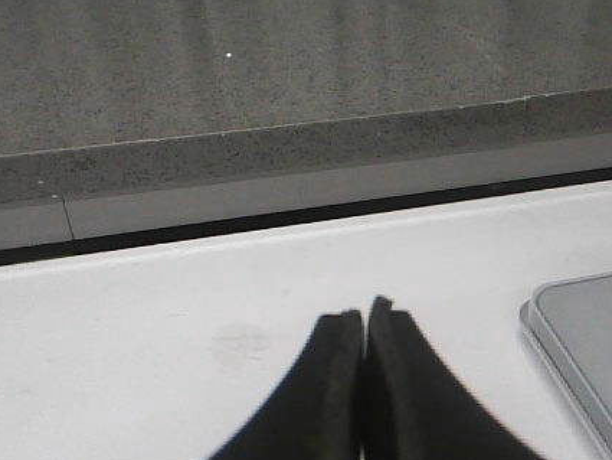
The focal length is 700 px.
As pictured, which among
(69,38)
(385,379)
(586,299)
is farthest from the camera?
(69,38)

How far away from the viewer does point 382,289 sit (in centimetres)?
52.7

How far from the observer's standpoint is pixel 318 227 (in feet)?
1.951

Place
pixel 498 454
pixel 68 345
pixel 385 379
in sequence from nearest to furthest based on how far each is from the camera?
pixel 498 454
pixel 385 379
pixel 68 345

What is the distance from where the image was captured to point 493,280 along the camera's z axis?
1.724 feet

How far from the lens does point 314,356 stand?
0.344 feet

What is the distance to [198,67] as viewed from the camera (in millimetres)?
644

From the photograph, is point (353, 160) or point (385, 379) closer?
point (385, 379)

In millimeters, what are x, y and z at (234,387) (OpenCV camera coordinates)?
(-45, 99, 460)

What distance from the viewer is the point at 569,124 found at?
0.579 m

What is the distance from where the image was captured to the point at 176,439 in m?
0.431

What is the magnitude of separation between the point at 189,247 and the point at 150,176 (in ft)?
0.224

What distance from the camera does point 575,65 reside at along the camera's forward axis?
605mm

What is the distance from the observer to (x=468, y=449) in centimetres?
7.6

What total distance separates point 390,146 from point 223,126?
0.133m

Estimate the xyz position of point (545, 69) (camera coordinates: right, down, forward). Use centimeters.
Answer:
(20.9, -14.0, 59.9)

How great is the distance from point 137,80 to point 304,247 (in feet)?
0.693

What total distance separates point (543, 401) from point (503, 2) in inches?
19.34

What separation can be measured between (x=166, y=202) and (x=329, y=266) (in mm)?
140

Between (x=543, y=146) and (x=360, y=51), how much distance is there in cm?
19.1

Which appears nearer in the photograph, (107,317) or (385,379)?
(385,379)

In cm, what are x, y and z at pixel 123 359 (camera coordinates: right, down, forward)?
(-12.0, 8.5, 48.7)

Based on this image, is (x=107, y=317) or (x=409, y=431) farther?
(x=107, y=317)
